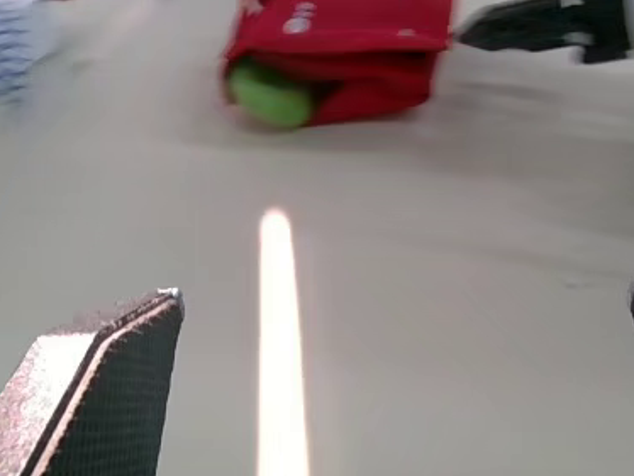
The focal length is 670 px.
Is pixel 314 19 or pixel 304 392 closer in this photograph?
pixel 304 392

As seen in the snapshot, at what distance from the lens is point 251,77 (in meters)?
0.45

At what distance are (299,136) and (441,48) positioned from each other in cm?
11.0

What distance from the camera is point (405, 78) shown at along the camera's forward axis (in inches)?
17.36

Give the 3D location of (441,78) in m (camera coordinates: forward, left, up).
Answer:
(0.483, -0.091, 0.116)

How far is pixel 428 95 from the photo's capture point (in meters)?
0.45

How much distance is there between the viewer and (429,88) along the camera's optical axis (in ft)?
1.47

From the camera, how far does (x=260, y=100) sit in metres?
0.45

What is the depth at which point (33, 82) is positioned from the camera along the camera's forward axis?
21.37 inches

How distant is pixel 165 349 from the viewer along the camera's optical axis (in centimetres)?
9.2

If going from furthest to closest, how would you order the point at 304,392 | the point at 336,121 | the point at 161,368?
the point at 336,121, the point at 304,392, the point at 161,368

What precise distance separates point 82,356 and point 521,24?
0.40 m

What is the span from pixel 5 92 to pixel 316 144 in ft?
0.90

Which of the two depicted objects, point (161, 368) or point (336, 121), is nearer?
point (161, 368)

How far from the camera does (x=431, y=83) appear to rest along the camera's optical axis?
44.5 centimetres

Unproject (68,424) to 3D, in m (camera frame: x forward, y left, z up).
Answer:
(0.066, 0.024, -0.018)

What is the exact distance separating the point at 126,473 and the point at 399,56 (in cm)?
40.4

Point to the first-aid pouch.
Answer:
(344,29)
